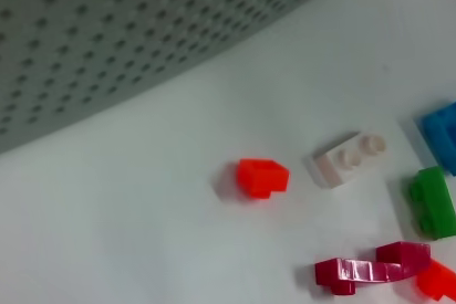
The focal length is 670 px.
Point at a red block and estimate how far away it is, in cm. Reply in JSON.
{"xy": [259, 177], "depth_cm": 26.8}
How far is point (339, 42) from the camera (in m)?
0.321
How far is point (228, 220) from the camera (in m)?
0.274
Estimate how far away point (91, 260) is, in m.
0.250
